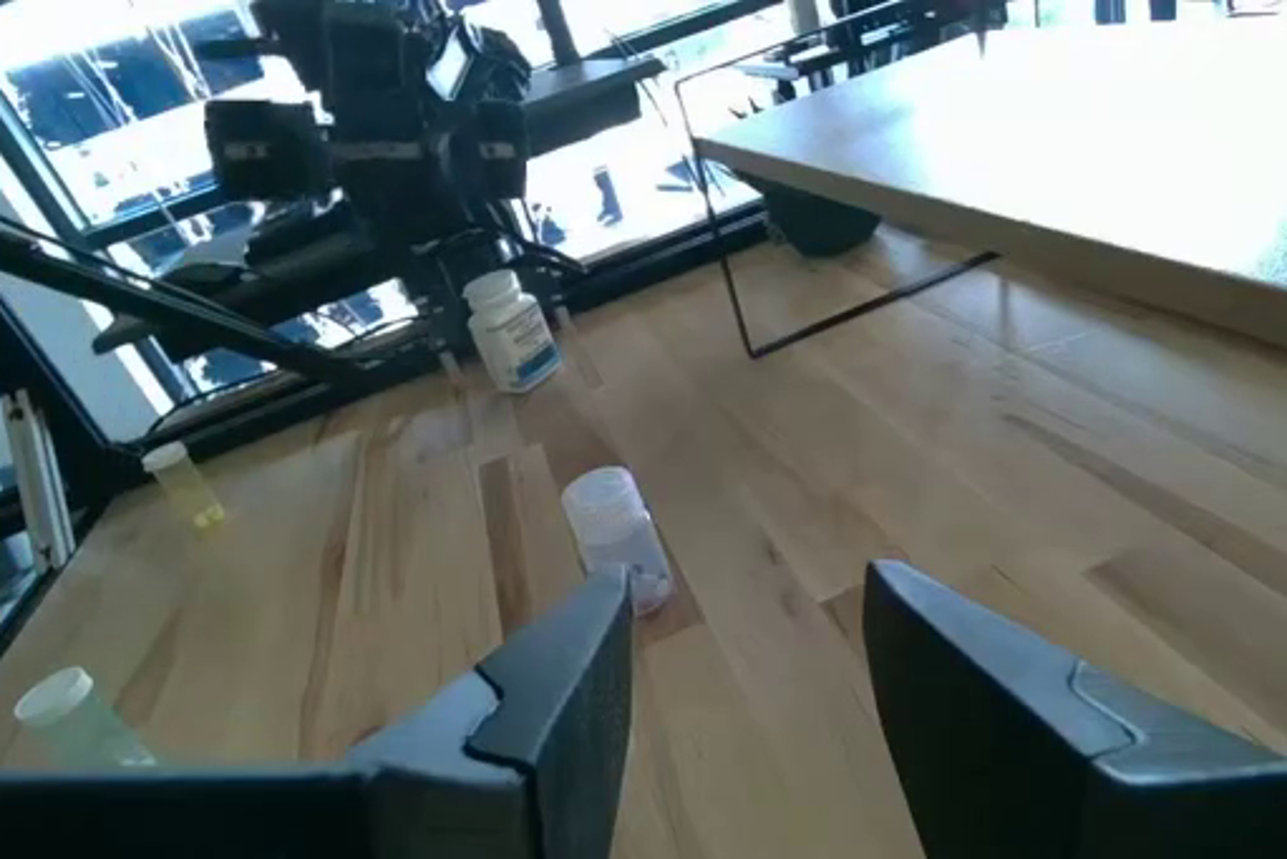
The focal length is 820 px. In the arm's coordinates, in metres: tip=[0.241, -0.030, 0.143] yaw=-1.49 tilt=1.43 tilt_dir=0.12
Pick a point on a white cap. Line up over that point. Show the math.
White cap: pixel (54, 696)
Spot straight below the gripper: below the image
Offset right in the image ≈ -0.305 m
Offset up in the image ≈ 0.155 m
Image right, in the arm's axes = (cos(yaw), sin(yaw)) = (cos(-1.49), sin(-1.49)) = (0.081, -0.997)
Image up, in the arm's axes = (-sin(yaw), cos(yaw)) = (0.997, 0.081)
Move = offset right · image right + offset up · image up = -0.305 · (0.081, -0.997) + 0.155 · (0.997, 0.081) = (0.130, 0.317) m
Goal = tip + move = (0.241, -0.030) + (0.130, 0.317) = (0.371, 0.287) m
Length of the move = √(0.130² + 0.317²) = 0.343 m
Lined up before moving (within 0.02 m)? 0.343 ≥ 0.02, so no
